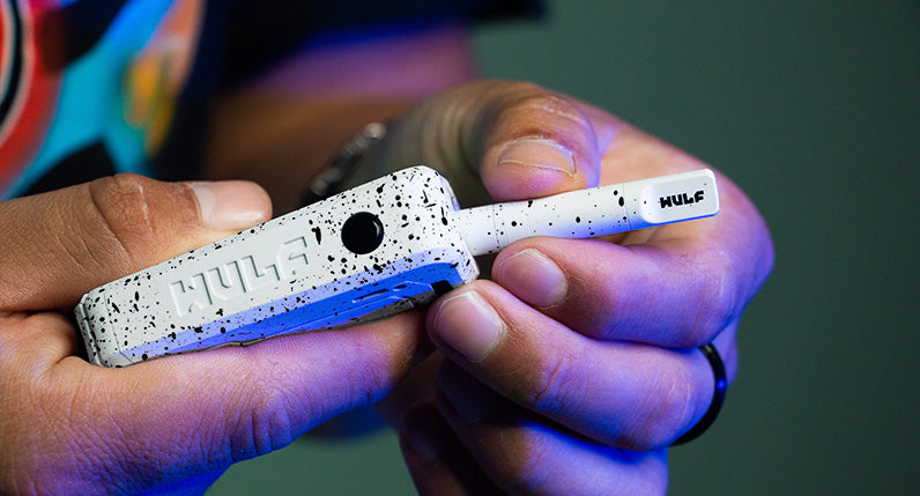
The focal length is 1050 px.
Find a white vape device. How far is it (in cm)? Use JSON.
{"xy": [353, 259], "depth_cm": 19.2}
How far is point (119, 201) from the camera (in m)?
0.213
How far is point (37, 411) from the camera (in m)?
0.200
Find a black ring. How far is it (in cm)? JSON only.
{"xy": [714, 395], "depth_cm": 26.8}
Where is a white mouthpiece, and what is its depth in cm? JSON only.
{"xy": [591, 211], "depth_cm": 20.6}
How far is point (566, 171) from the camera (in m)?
0.220
